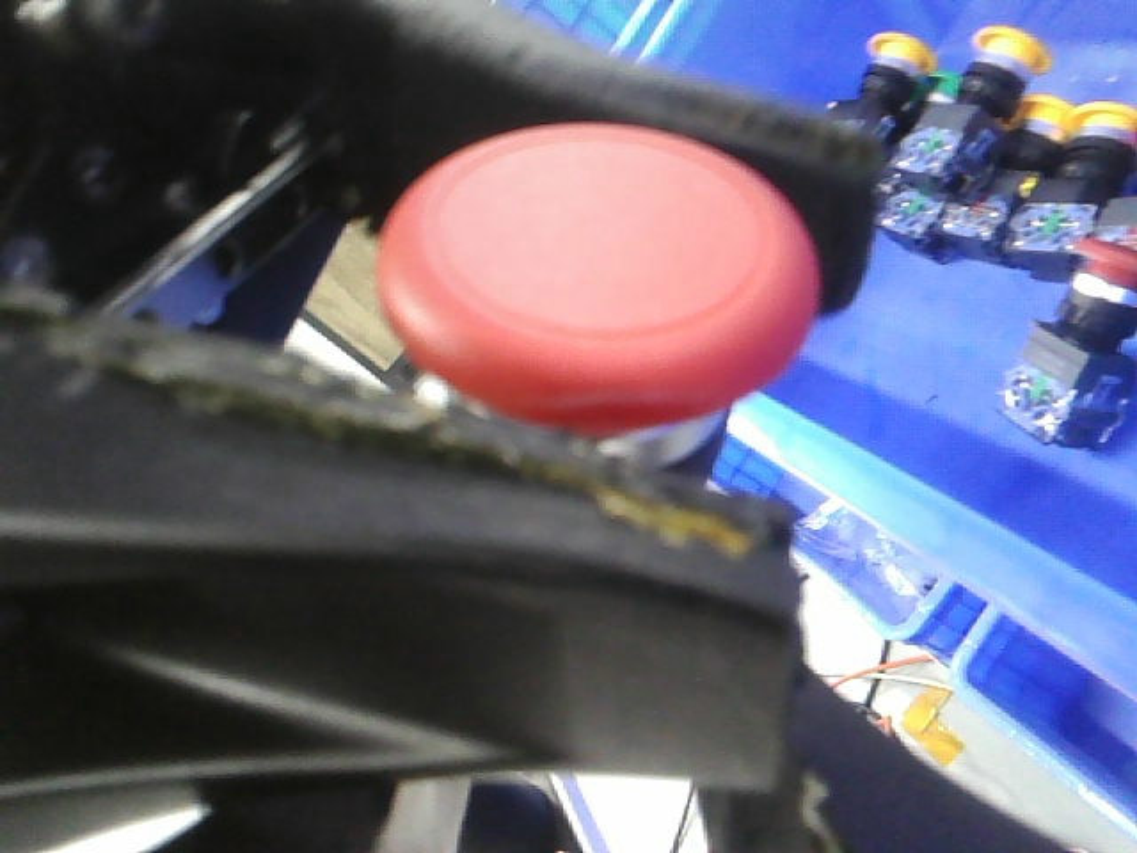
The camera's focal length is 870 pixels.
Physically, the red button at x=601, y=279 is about 38mm in length.
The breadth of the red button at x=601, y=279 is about 27mm.
